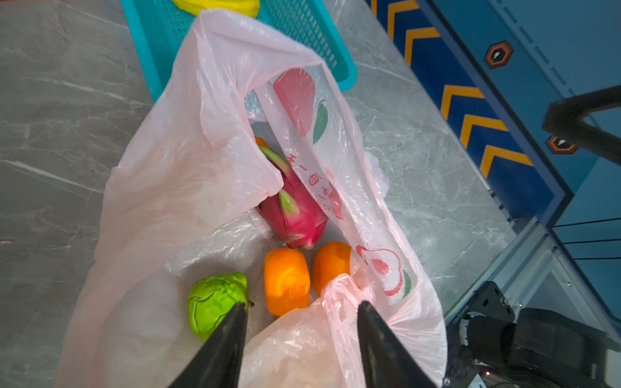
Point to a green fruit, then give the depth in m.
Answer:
(215, 302), 0.229 m

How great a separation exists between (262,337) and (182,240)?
0.123m

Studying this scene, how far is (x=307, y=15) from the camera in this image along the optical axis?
0.351m

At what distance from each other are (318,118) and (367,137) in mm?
256

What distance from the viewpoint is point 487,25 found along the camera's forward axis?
1.410 feet

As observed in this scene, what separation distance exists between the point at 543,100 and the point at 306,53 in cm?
50.5

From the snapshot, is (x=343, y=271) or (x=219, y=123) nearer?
(x=219, y=123)

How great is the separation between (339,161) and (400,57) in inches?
18.21

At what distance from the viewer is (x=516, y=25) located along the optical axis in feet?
1.304

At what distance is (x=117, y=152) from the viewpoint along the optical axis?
0.300 metres

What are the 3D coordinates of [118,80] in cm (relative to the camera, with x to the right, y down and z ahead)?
(-27.8, -15.5, 32.7)

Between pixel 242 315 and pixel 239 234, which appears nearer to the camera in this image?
pixel 242 315

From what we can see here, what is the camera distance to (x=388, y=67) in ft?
1.623

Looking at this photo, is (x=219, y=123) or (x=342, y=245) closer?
(x=219, y=123)

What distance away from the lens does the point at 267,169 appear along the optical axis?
16.8 cm

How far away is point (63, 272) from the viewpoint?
250 mm

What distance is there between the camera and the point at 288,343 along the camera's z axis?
0.196 metres

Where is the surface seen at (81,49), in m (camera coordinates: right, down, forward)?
(-0.332, -0.197, 0.326)

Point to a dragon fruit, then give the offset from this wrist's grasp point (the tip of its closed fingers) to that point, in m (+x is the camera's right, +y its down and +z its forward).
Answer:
[296,211], offset (-0.007, -0.028, 0.158)
